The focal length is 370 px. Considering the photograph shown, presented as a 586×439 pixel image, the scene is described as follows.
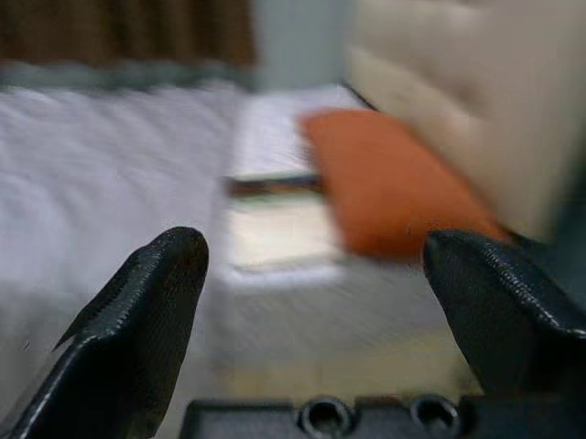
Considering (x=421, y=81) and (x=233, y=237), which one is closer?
(x=233, y=237)

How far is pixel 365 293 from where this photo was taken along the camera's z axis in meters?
0.56

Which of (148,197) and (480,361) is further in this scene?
(148,197)

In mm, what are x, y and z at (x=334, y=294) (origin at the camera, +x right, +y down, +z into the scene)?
(63, 119, 554)

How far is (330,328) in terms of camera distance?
58.4cm

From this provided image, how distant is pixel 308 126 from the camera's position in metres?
0.77

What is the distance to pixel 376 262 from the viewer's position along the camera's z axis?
549 millimetres

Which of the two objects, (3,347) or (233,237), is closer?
(3,347)

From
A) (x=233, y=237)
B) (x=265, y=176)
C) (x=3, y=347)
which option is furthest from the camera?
(x=265, y=176)

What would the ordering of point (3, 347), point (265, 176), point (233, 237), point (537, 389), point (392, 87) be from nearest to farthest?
point (537, 389) < point (3, 347) < point (233, 237) < point (265, 176) < point (392, 87)

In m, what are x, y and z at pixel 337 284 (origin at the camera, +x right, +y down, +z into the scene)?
(0.066, 0.102, 0.547)

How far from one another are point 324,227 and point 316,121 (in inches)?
10.79

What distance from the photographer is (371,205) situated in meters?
0.49

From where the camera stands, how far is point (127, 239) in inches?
22.06

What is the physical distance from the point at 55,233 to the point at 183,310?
1.765 ft

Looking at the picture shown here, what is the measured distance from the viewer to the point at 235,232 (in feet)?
1.95

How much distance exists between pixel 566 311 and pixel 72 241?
0.57 m

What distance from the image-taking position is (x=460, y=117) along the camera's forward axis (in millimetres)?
639

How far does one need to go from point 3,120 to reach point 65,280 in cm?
74.1

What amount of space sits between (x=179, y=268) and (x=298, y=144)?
31.98 inches

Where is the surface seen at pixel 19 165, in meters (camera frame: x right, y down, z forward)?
(-0.585, -0.107, 0.785)

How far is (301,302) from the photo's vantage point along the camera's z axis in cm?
55.0

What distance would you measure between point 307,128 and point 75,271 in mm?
496
